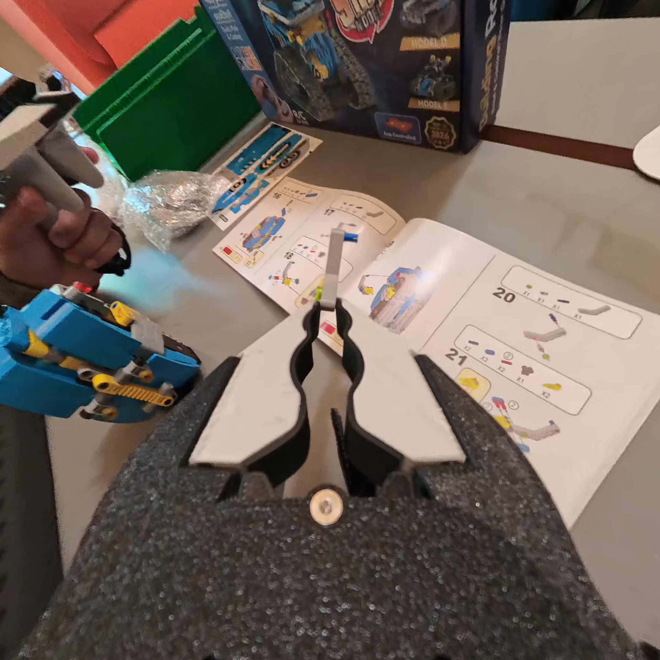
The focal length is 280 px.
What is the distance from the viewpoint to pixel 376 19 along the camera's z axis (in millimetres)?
207

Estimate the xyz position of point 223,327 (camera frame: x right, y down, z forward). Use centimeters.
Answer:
(-10.2, -0.3, 26.6)

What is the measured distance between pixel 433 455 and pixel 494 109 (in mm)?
316

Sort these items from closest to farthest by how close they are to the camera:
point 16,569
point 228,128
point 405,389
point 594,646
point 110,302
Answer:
point 594,646 < point 405,389 < point 16,569 < point 110,302 < point 228,128

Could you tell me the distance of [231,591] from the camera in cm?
4.2

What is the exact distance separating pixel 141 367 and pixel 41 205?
0.562ft

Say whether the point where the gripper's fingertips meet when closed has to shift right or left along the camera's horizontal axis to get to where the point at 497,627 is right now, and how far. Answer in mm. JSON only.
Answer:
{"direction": "right", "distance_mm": 24}

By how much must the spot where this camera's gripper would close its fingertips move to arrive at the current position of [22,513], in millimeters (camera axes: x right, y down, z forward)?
(-250, 165, 74)

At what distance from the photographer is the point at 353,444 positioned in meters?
0.074

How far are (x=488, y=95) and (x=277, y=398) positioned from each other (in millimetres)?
299

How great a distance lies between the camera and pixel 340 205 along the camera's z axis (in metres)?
0.259

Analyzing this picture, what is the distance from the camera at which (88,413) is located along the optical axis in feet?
0.571

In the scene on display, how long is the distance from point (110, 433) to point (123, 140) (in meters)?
0.354

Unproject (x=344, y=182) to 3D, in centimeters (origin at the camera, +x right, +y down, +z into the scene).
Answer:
(1.5, -15.8, 29.7)

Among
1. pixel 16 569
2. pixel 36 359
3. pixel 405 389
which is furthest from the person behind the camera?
pixel 16 569

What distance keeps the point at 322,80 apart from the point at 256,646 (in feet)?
1.291

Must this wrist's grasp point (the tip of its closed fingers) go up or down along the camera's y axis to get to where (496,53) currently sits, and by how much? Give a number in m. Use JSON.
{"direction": "up", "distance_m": 0.194}

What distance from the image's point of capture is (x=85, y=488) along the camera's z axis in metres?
0.237

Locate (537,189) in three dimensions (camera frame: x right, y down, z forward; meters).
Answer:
(0.161, -0.109, 0.214)

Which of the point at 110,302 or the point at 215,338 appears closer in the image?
the point at 215,338

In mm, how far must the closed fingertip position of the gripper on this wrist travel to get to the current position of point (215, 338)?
157

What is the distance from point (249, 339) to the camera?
0.817 feet

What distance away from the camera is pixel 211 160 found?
0.428 meters

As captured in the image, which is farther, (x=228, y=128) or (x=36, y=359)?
(x=228, y=128)

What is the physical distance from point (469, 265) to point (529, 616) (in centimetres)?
19.0

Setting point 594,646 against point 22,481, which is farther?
point 22,481

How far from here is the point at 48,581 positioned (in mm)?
201
